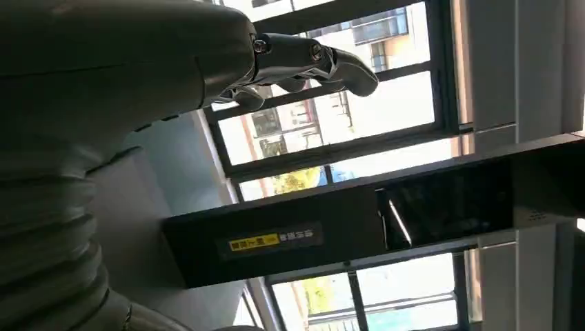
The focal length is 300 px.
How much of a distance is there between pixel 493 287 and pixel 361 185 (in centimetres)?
231.2

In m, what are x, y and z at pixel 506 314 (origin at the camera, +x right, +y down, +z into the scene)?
(1.564, 1.109, 2.174)

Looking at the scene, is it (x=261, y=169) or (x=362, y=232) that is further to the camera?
(x=261, y=169)

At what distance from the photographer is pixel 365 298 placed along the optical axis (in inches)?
95.53

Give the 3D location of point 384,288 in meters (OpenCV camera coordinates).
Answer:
(0.714, 0.997, 2.391)

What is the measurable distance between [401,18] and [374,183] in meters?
1.718

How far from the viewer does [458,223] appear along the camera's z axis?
1.448ft

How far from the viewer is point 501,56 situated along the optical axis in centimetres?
165.9

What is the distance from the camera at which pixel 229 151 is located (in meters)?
2.218

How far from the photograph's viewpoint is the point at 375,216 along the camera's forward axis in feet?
1.479

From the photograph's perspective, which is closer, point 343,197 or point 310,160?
point 343,197

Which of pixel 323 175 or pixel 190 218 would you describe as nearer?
pixel 190 218

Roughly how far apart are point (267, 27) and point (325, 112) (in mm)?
667

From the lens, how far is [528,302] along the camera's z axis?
6.640 ft

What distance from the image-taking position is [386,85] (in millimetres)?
1978

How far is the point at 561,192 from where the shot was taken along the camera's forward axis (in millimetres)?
414

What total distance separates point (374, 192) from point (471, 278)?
236.4cm

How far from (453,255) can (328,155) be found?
1236mm

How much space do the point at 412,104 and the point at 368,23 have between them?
1.997 feet

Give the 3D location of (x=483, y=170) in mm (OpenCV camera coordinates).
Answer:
(267, 6, 418)

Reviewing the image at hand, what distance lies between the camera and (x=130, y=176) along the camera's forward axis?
0.443 m
